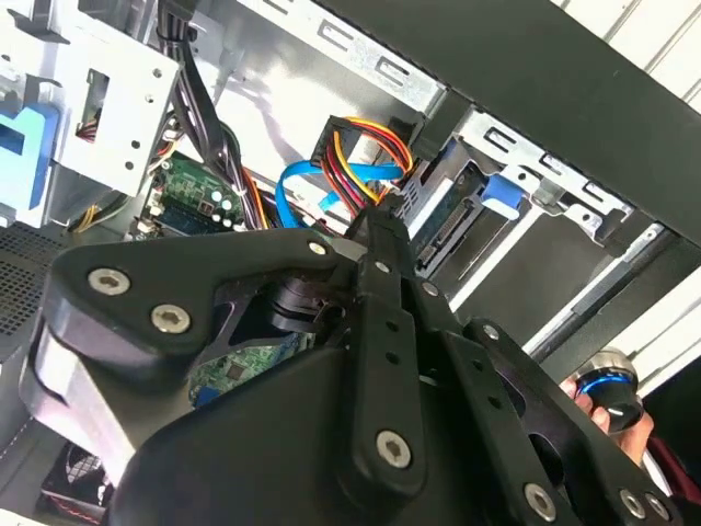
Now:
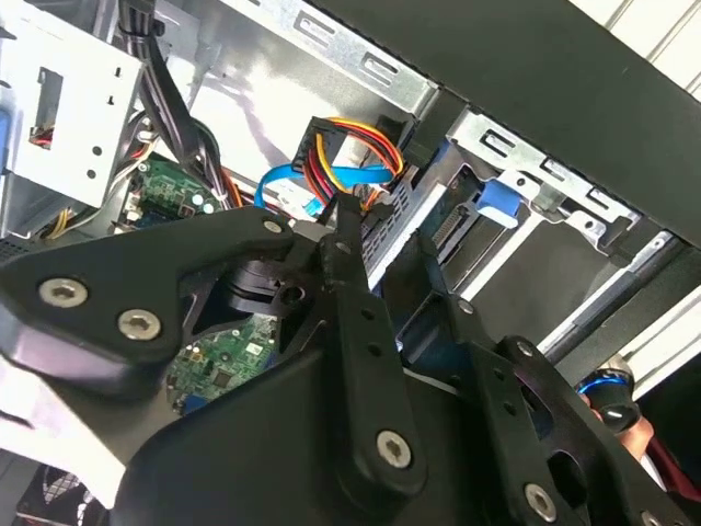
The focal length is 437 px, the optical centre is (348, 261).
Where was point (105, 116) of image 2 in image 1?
[144, 113]
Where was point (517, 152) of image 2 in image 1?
[518, 148]
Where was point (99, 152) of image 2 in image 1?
[137, 146]
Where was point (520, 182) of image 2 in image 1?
[522, 176]
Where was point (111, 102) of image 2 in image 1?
[150, 100]
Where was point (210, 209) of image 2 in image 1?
[228, 205]
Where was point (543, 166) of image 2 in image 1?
[542, 161]
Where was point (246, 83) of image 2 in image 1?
[265, 87]
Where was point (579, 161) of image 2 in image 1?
[577, 157]
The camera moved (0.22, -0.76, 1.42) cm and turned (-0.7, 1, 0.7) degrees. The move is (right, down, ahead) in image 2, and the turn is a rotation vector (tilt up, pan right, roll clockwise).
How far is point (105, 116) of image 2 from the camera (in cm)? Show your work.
Match in image 1: (144, 113)
Lens distortion: small
Without the rotation = (144, 113) rotated by (0.7, -1, -0.7) degrees = (132, 108)
Disparity in x = 132 - 105 = 27 px
Pixels from centre = 132 - 348 = -216 px
Depth = (focal length · move right - pixels from centre · move ahead) / disparity = (437 · 0.22 - (-216) · 1.42) / 27 = (96.14 - (-306.72)) / 27 = 402.86 / 27 = 14.9 cm
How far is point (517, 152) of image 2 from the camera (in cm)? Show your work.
Match in image 1: (518, 148)
Lens distortion: small
Without the rotation = (518, 148) rotated by (0.7, -1, -0.7) degrees = (508, 141)
Disparity in y = 141 - 152 = -11 px
Pixels from centre = 141 - 261 = -120 px
Depth = (focal length · move down - pixels from centre · move ahead) / disparity = (437 · (-0.76) - (-120) · 1.42) / (-11) = (-332.12 - (-170.4)) / (-11) = -161.72 / (-11) = 14.7 cm
